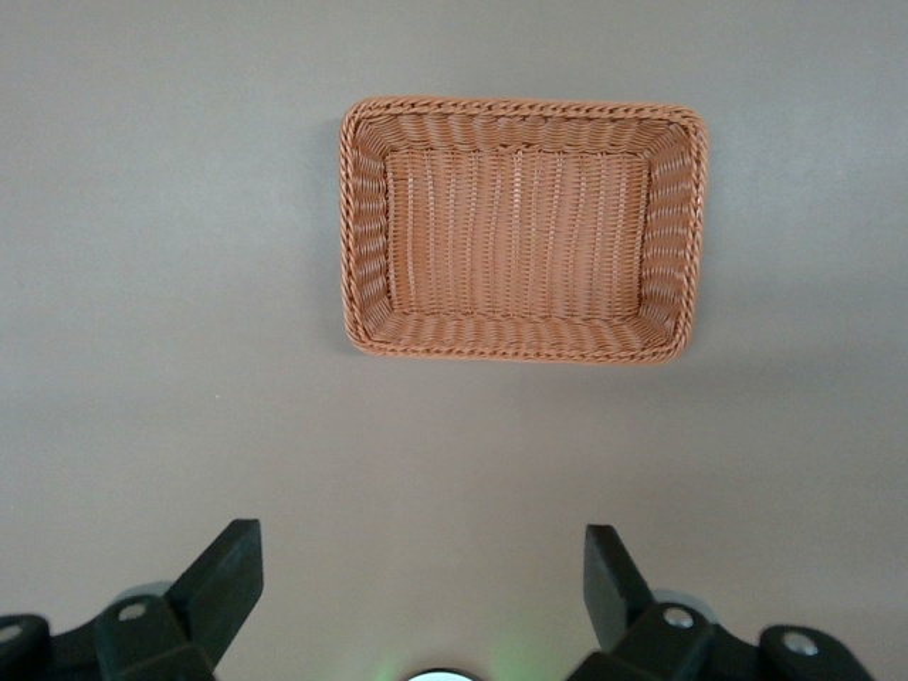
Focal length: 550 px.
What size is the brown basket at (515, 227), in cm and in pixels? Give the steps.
Real size ≈ 34.4 cm
Opposite edges: (342, 225), (700, 235)
Size in pixels = √((700 − 342)² + (235 − 225)²) = 358 px
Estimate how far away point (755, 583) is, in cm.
66.7
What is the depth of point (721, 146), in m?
0.571
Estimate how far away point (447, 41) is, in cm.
55.7
